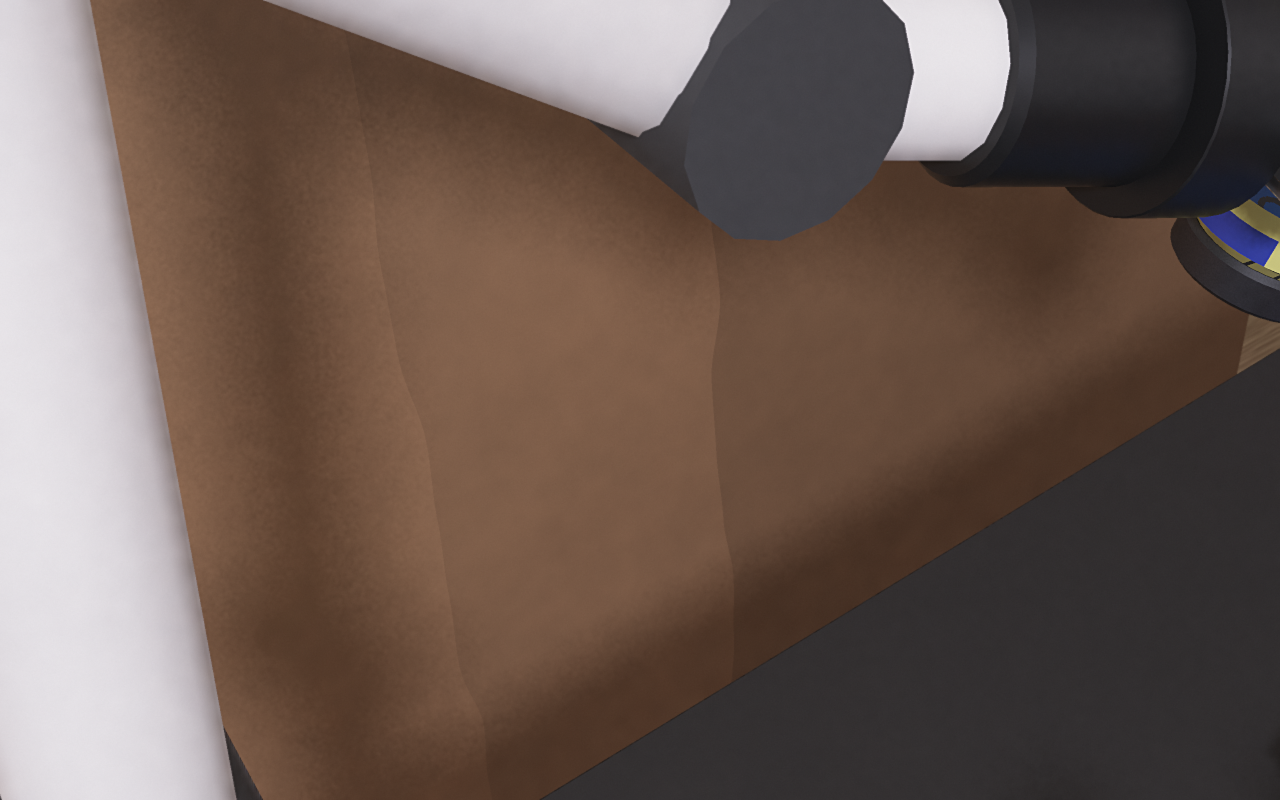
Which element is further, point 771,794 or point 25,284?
point 771,794

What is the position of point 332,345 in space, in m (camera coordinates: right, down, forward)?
(-0.143, -0.025, 0.795)

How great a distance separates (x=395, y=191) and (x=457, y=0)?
0.447 metres

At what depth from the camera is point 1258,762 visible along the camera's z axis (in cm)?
61.7

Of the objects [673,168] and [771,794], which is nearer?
[673,168]

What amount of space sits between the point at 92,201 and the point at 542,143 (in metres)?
0.521

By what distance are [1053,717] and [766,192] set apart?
0.309 m

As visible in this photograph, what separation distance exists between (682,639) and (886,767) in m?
0.459

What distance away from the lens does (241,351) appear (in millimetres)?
766

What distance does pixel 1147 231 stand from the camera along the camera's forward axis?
116.0 centimetres

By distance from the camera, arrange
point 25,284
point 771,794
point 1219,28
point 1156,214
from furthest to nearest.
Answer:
point 771,794
point 1156,214
point 1219,28
point 25,284

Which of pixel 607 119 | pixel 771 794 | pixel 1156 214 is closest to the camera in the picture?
pixel 607 119

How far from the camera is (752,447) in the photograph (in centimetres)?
102.3

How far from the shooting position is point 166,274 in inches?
28.47

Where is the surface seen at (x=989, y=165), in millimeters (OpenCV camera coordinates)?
(92, -62, 448)

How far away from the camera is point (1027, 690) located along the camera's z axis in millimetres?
650

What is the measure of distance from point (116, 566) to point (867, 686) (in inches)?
15.01

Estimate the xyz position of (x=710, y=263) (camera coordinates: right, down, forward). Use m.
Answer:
(0.038, -0.074, 0.919)

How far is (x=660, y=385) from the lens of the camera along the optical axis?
94.5 cm

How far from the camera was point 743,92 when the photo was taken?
39.2 cm

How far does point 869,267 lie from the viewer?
100.1 cm

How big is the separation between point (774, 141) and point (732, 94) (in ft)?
0.066
